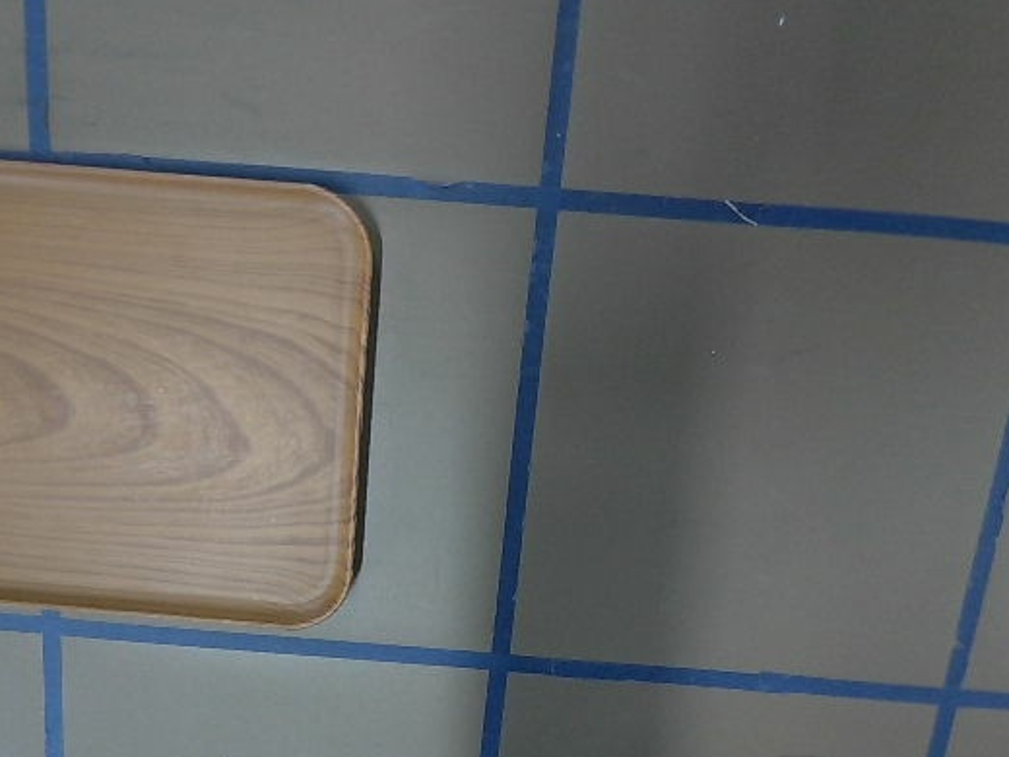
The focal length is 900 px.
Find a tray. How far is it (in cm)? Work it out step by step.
Pixel: (82, 381)
Endpoints: (57, 604), (90, 170)
Size in the image = sqrt((90 - 57)^2 + (604 - 170)^2) = 435 px
Physical size ≈ 22.5 cm
Depth = focal length * physical size / size in the image = 900 * 22.5 / 435 = 46.6 cm
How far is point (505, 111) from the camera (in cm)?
41.9
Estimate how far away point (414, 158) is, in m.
0.42
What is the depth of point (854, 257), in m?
0.43
